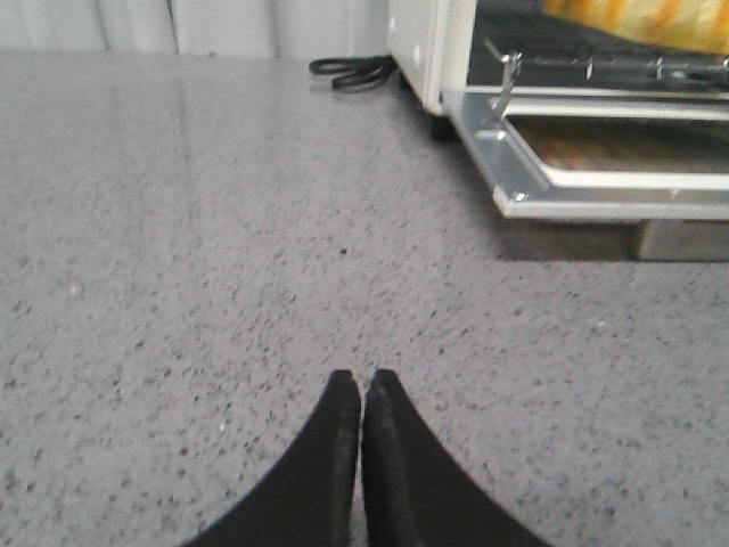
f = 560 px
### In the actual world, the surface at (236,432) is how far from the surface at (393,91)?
Approximately 41.2 centimeters.

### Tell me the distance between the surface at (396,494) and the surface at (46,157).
It's about 36.4 centimeters.

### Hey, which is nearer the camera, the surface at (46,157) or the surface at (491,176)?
Closer: the surface at (491,176)

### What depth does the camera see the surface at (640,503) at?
16.4 centimeters or so.

